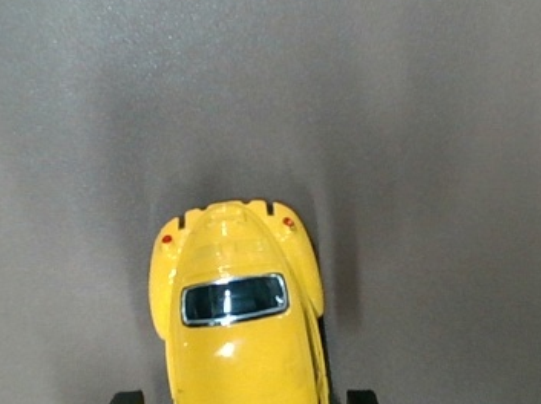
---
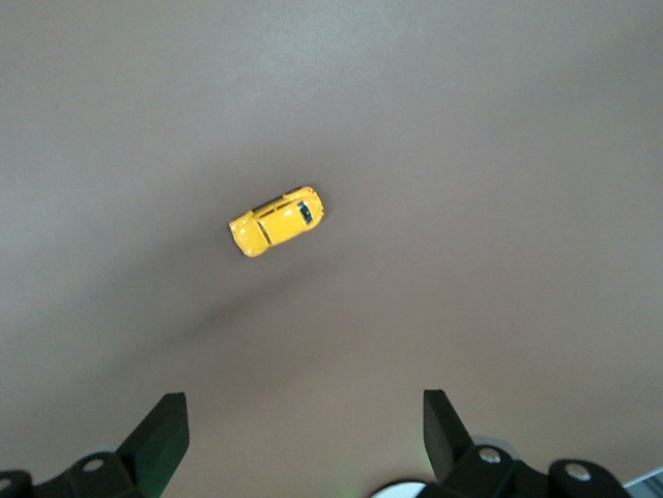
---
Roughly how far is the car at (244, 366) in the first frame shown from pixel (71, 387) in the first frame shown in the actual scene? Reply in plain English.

Between the car at (244, 366) in the first frame shown and pixel (71, 387) in the first frame shown, the distance is 6.6 cm.

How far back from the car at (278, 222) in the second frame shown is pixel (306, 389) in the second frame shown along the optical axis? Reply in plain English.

The distance from the camera to pixel (306, 389) in the second frame shown minus the distance to the car at (278, 222) in the second frame shown comes out to 11.4 cm.

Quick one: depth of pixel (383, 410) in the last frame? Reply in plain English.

Seen from the camera, pixel (383, 410) in the last frame lies at a depth of 57.8 cm.

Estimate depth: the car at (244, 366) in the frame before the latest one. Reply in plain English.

The distance between the lens and the car at (244, 366) in the frame before the latest one is 14.9 cm.

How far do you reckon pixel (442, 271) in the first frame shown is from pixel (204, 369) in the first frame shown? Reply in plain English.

The distance from pixel (442, 271) in the first frame shown to pixel (204, 369) in the first frame shown is 7.8 cm.

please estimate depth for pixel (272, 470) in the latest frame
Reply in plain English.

The distance from the camera to pixel (272, 470) in the latest frame comes out to 59.0 cm.

